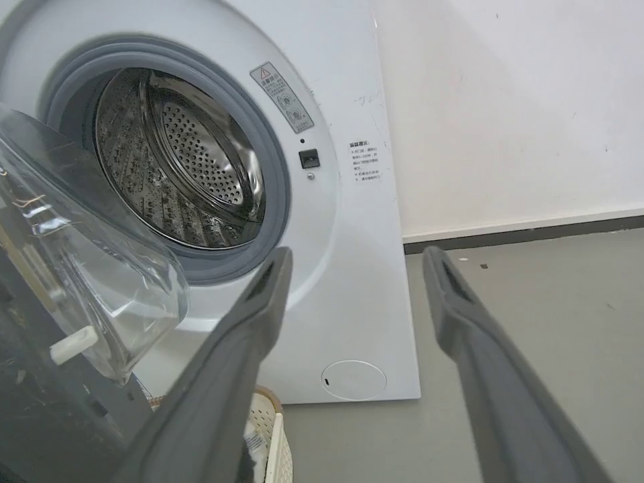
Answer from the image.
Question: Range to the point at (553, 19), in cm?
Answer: The point at (553, 19) sits about 62.1 cm away.

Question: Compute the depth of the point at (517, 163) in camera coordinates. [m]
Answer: About 0.788 m.

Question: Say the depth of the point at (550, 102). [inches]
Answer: It's 27.7 in away.

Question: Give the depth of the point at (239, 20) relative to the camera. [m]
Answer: It's roughly 0.333 m from the lens.

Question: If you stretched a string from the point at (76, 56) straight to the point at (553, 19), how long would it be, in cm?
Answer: 83.9 cm or so.

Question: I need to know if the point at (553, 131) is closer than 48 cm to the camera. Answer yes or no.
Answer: no

